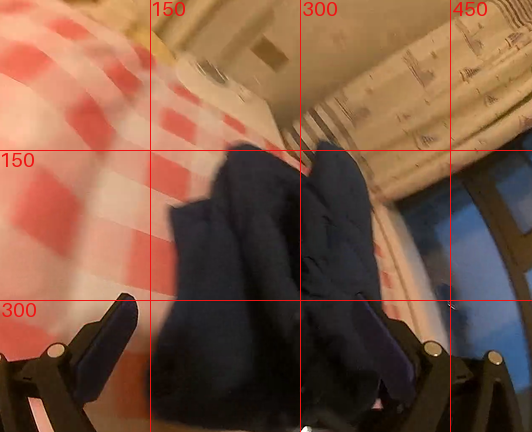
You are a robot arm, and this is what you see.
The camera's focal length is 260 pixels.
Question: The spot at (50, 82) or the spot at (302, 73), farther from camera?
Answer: The more distant is the spot at (302, 73).

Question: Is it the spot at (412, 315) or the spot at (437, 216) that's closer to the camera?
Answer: The spot at (412, 315), by the look of it.

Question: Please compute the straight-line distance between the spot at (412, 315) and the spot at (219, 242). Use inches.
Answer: That's roughly 27.9 inches.

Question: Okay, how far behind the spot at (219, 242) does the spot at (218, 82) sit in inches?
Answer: Roughly 27.1 inches.

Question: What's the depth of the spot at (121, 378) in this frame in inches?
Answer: 5.7 inches.

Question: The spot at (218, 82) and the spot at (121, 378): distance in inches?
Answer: Approximately 41.0 inches.

